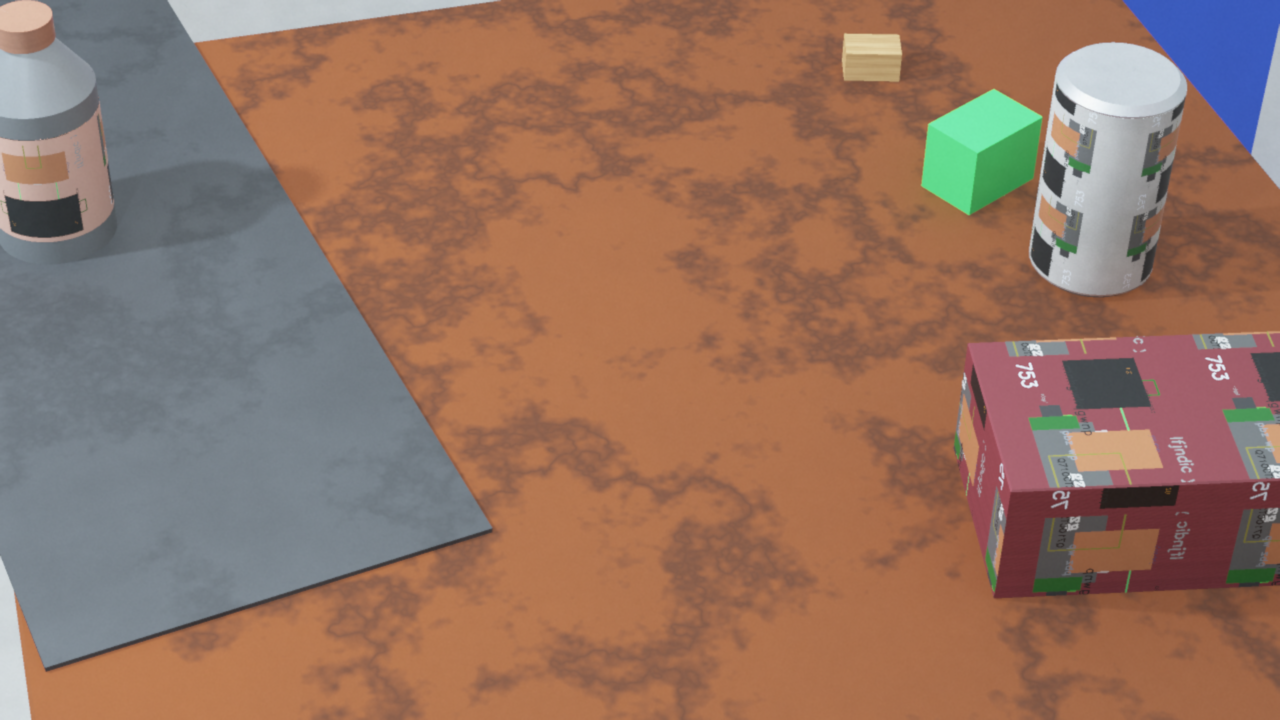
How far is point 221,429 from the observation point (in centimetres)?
119.5

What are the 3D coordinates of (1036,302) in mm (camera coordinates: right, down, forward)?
(210, -30, 1287)

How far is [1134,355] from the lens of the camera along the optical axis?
1.148m

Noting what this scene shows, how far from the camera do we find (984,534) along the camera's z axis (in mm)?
1133

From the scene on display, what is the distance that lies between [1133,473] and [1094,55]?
0.264m

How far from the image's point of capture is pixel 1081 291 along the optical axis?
4.218 ft

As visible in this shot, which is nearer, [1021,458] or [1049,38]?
[1021,458]

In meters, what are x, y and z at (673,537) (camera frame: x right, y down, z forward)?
(0.016, 0.084, 1.146)

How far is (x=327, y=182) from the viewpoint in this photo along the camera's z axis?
1359 mm

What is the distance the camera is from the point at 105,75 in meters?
1.432

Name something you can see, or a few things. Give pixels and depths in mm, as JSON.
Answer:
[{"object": "can", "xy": [1106, 168], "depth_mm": 1234}, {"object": "bottle", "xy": [50, 145], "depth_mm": 1246}]

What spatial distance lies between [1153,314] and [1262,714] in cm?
27.9

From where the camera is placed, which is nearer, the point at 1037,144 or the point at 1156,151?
the point at 1156,151

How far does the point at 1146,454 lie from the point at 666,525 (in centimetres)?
22.6

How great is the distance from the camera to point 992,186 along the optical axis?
1.347 metres

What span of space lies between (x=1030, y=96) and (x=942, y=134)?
0.413 feet

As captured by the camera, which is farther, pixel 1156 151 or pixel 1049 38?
pixel 1049 38

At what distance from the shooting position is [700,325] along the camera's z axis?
4.159 ft
